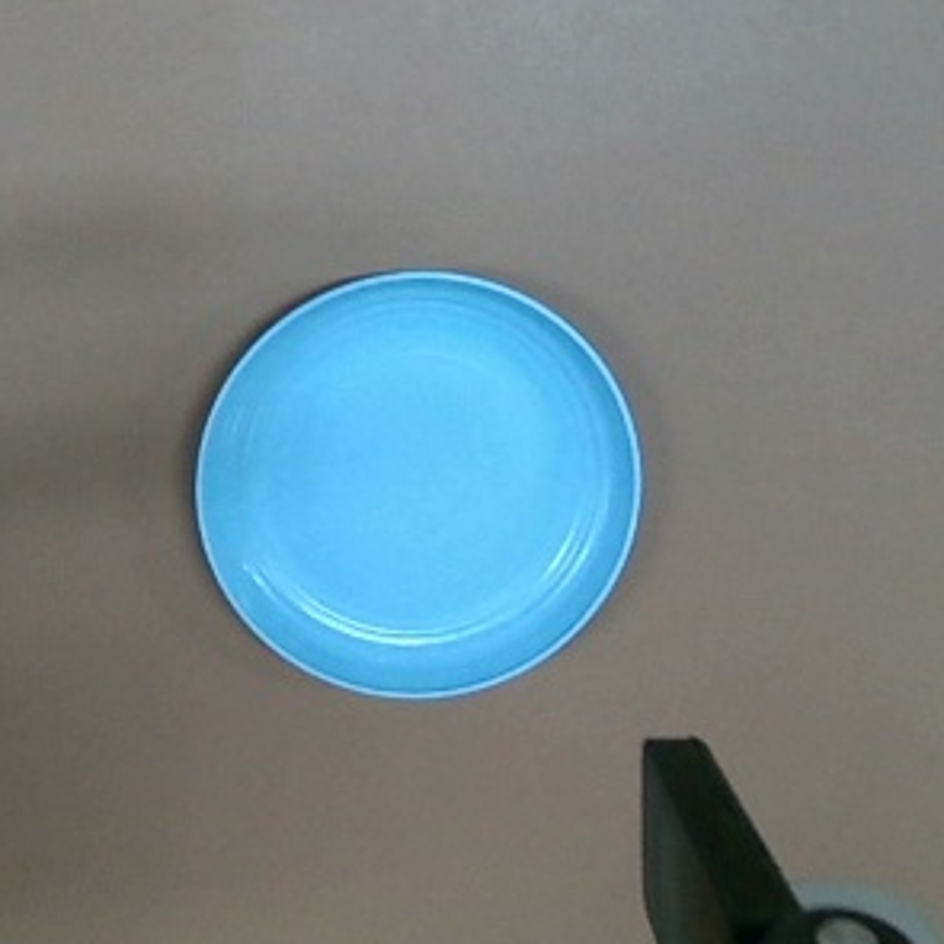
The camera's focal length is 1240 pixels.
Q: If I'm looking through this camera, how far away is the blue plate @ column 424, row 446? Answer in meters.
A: Approx. 0.562 m.
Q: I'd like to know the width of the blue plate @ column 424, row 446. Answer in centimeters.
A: Approx. 19.7 cm.
